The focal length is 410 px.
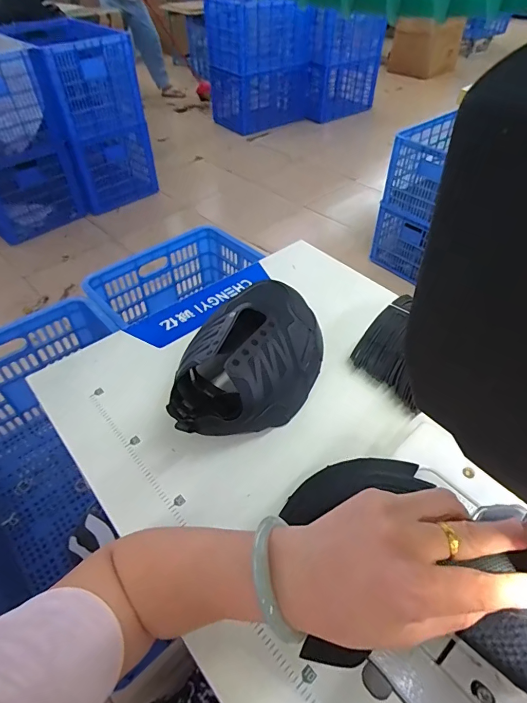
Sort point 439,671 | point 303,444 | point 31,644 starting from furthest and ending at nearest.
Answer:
point 303,444, point 439,671, point 31,644

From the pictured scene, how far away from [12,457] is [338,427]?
0.859 m

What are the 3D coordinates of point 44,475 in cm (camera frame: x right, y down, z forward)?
(-51.1, 28.8, 95.4)

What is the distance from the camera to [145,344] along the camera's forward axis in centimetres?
61.5

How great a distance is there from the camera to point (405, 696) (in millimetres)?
331

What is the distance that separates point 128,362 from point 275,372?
0.235 metres

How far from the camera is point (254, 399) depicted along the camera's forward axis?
17.81 inches

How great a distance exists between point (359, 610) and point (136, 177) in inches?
105.11

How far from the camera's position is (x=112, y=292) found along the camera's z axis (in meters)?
1.056

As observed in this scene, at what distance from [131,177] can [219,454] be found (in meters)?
2.411

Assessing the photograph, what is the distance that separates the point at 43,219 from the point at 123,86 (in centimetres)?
81.6

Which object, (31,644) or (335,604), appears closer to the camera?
(335,604)

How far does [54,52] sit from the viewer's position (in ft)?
6.027

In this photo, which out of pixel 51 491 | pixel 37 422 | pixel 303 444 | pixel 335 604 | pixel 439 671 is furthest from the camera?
pixel 37 422

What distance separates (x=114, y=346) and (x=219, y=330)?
0.187 metres

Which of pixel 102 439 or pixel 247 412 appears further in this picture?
pixel 102 439

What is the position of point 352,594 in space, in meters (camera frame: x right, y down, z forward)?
(0.044, 0.119, 0.201)

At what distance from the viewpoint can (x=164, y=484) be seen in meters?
0.462

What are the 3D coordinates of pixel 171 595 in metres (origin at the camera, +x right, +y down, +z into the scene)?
(-0.064, 0.169, 0.284)

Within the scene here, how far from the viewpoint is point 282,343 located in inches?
19.81

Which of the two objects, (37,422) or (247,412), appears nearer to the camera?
(247,412)

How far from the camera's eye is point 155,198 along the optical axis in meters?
2.607

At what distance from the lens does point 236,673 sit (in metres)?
0.345
